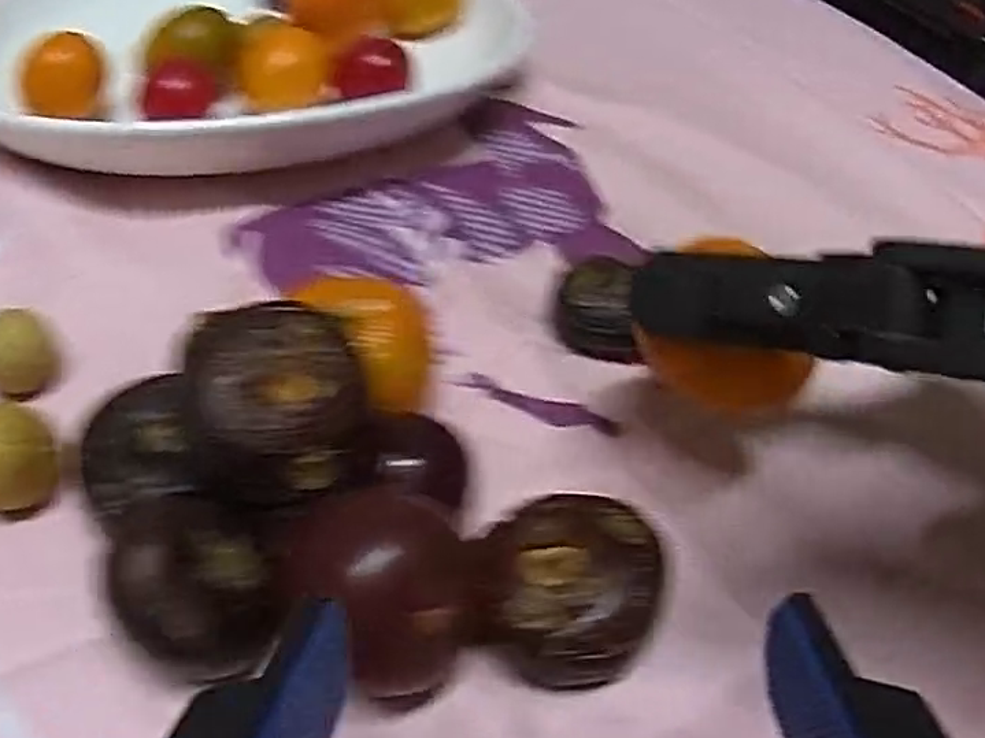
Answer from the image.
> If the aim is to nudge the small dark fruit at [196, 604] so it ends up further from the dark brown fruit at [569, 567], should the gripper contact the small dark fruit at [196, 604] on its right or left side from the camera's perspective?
right
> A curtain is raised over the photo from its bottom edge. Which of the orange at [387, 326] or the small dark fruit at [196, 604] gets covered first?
the small dark fruit
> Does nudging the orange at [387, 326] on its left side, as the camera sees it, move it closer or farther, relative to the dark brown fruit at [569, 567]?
closer
